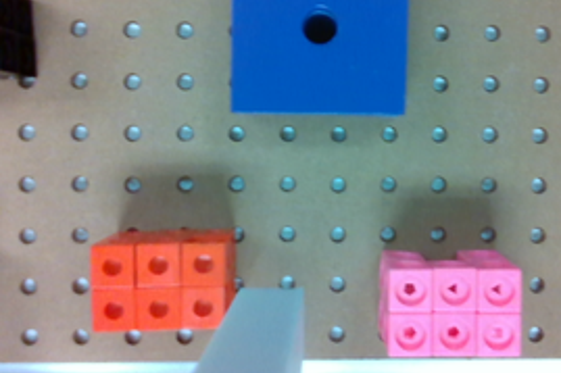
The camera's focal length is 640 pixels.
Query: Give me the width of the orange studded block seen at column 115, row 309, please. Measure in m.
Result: 0.018 m
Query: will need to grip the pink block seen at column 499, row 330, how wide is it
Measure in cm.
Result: 1.9 cm
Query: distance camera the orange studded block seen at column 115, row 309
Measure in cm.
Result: 28.5 cm
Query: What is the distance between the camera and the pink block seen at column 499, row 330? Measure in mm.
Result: 290 mm
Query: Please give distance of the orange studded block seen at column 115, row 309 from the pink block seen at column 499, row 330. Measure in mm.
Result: 171 mm
